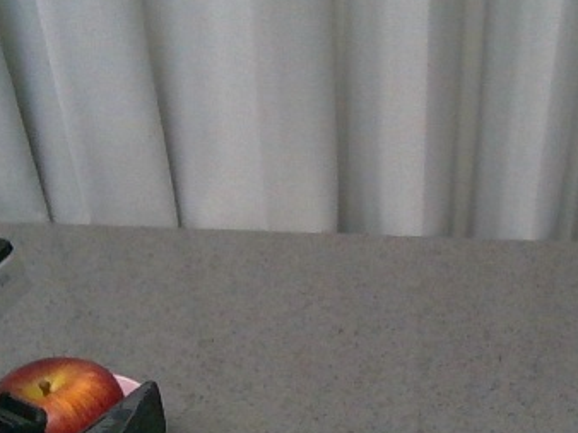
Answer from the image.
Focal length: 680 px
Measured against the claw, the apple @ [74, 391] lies left.
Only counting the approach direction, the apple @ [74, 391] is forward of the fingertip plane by 221 millimeters.
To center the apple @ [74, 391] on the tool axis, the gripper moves 182 millimeters left and 199 millimeters down.
